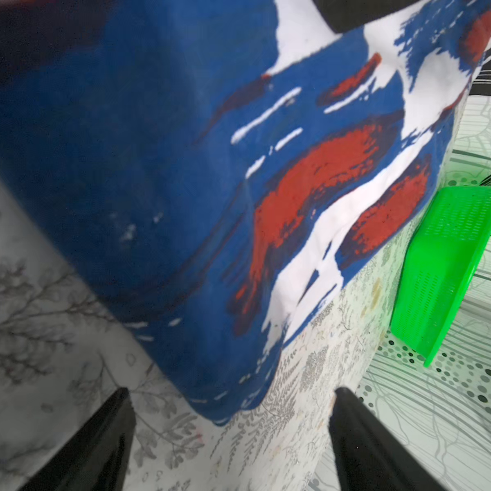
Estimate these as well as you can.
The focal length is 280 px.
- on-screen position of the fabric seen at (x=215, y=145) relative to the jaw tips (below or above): above
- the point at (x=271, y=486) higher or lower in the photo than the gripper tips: lower
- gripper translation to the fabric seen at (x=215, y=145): left by 1 cm, up by 8 cm, forward by 2 cm
